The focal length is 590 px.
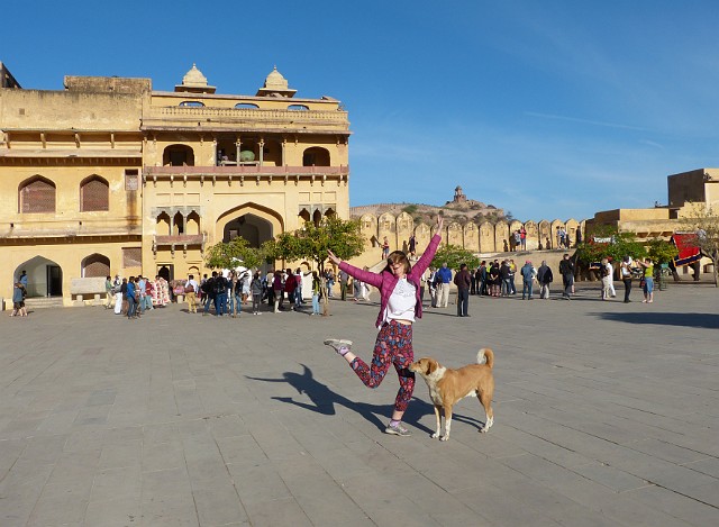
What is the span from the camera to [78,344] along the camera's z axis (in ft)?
42.3

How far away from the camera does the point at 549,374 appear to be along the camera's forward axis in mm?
7562

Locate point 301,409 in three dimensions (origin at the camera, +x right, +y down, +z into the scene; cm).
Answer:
(-61, 154, 619)

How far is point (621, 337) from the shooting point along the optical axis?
10.8m

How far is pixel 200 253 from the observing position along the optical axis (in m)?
31.5

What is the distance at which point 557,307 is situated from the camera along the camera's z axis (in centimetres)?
1830

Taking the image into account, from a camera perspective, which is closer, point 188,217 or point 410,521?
point 410,521

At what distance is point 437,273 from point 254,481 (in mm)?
16960

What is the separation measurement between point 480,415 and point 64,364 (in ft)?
24.4

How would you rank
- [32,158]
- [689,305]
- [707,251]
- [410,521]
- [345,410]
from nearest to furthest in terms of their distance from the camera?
[410,521], [345,410], [689,305], [707,251], [32,158]

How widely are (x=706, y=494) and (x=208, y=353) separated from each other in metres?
8.69

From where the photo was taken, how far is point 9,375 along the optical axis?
898 centimetres

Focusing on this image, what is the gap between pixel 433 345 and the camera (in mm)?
10789

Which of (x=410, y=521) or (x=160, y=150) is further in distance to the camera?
(x=160, y=150)

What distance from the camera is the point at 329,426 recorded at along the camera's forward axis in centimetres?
550

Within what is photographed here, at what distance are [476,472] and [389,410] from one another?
6.58 feet

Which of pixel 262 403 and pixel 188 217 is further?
pixel 188 217

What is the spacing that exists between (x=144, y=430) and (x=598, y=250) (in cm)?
2089

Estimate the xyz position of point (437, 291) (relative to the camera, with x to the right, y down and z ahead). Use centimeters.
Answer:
(278, 100, 2089)

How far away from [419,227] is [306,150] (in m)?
8.16

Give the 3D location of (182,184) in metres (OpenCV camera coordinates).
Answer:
(-9.50, -4.22, 31.48)

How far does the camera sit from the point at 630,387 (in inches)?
262

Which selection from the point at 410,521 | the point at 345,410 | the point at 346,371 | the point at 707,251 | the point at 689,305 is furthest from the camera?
the point at 707,251
